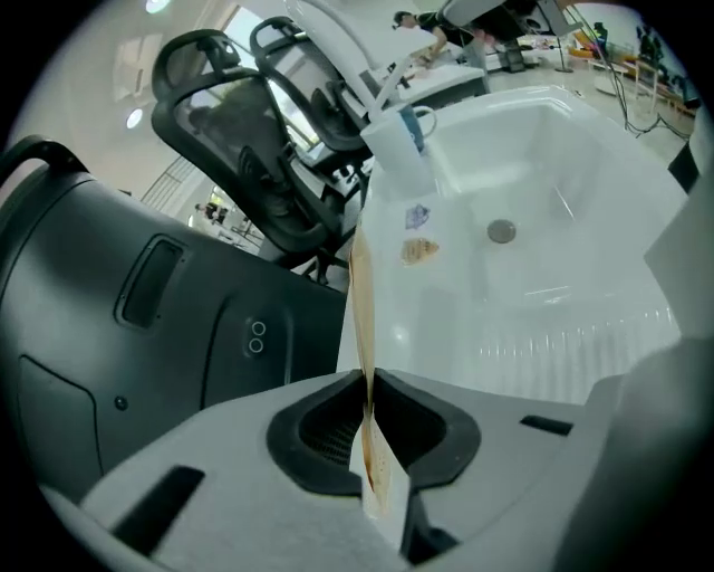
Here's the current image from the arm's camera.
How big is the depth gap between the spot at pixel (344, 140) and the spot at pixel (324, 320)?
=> 12.2 inches
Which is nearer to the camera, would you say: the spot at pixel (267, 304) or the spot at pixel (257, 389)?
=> the spot at pixel (257, 389)
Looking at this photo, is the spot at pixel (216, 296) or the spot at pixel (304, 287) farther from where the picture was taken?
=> the spot at pixel (304, 287)
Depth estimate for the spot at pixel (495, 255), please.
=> 10.0 inches
